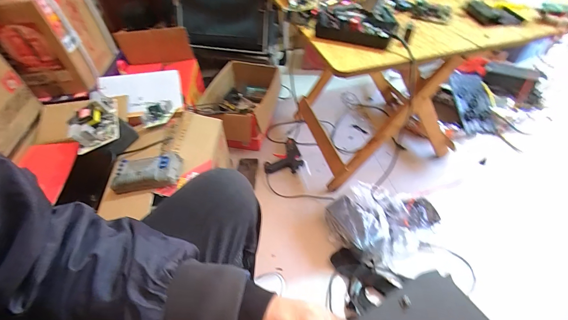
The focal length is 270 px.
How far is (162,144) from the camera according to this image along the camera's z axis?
2.507ft

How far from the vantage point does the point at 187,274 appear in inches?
11.04

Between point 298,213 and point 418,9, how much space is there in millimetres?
701

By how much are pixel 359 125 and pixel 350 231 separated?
23.37 inches

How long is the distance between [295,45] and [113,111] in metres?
1.30

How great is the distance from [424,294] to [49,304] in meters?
0.35

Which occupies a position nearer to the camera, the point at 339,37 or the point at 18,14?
the point at 339,37

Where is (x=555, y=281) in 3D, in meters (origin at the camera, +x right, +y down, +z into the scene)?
(0.848, 0.378, 0.841)

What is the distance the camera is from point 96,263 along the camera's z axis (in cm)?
26.6

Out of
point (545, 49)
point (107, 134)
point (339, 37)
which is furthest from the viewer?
point (545, 49)

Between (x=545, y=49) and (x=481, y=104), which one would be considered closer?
(x=481, y=104)

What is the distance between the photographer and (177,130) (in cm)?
79.1

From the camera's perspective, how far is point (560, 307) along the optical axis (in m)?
0.78

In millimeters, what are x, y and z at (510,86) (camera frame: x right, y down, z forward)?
(1047, -341, 1248)

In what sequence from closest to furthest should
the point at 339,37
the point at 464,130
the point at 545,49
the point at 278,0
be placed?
the point at 339,37, the point at 278,0, the point at 464,130, the point at 545,49

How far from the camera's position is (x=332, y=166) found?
0.99 metres

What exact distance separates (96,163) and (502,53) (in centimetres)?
193.7

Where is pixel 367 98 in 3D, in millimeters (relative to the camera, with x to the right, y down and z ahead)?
(432, -317, 1392)

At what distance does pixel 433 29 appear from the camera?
25.34 inches

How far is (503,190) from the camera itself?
968mm

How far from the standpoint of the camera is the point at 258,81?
4.209ft

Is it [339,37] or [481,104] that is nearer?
[339,37]

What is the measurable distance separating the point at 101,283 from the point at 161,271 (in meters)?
0.06
